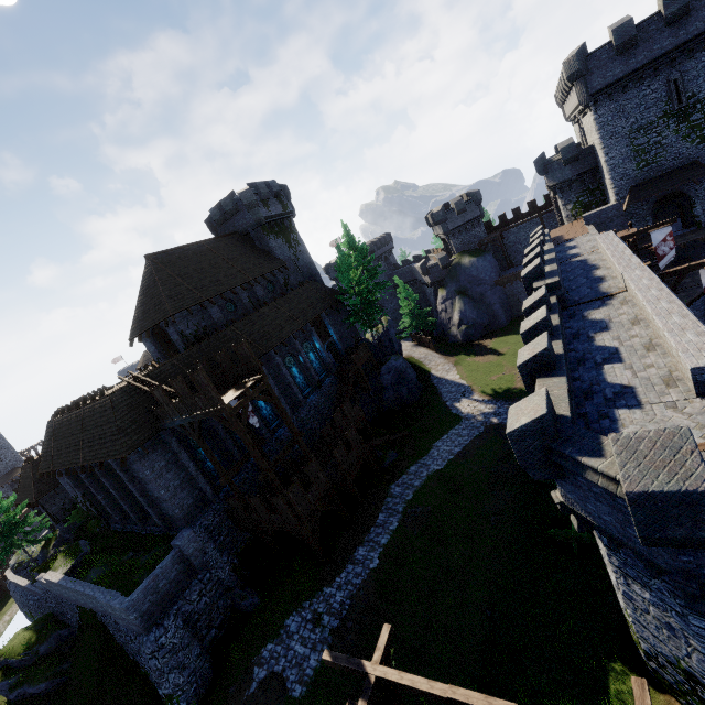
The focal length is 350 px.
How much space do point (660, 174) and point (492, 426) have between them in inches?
1022

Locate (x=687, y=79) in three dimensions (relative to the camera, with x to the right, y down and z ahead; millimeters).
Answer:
(25871, -21028, 27188)

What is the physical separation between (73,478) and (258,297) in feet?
66.9

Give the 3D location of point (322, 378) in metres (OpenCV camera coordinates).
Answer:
(-2.97, 2.54, 34.59)

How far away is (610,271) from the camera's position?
21.3 m

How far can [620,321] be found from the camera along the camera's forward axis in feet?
51.7

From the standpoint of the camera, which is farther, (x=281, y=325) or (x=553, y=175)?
(x=553, y=175)

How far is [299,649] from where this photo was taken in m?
16.6

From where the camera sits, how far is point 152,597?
18328 millimetres

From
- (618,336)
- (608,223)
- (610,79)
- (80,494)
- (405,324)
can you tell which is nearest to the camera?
(618,336)

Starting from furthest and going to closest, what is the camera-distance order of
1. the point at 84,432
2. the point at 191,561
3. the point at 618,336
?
the point at 84,432 > the point at 191,561 > the point at 618,336

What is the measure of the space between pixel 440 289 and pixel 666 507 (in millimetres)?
47480

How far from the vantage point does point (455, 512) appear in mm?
22062

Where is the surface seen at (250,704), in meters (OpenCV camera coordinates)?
(-4.54, 15.69, 15.72)

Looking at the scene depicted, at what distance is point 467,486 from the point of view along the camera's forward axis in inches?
936

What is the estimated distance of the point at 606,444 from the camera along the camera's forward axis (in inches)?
348

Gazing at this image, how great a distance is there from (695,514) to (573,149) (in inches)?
1557

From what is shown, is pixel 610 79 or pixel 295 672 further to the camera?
pixel 610 79

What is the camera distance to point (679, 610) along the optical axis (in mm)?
9367

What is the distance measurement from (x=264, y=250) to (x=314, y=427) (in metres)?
20.4

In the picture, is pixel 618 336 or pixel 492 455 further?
pixel 492 455

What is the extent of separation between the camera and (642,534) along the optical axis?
23.7 ft

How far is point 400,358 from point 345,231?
16.5m
